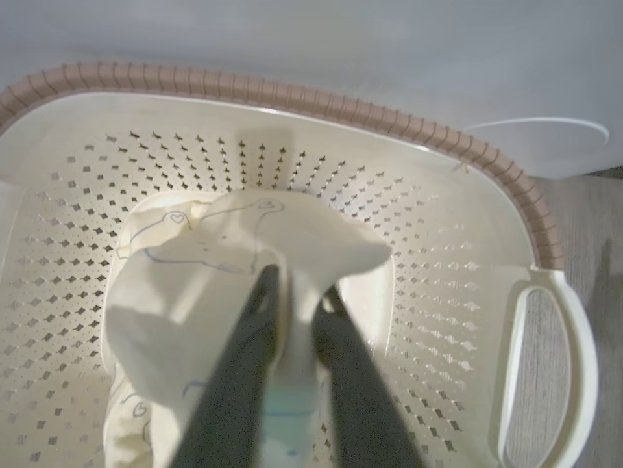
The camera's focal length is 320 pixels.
depth to the washing machine at (x=338, y=39) ... 12.4 cm
depth to the round white cap at (x=536, y=127) ... 19.5 cm
depth to pixel (x=576, y=319) ... 12.2 cm
depth to pixel (x=489, y=228) ... 15.6 cm
depth to pixel (x=486, y=202) ... 14.9 cm
depth to pixel (x=429, y=100) ... 17.0 cm
depth reading for pixel (x=506, y=170) ... 13.4 cm
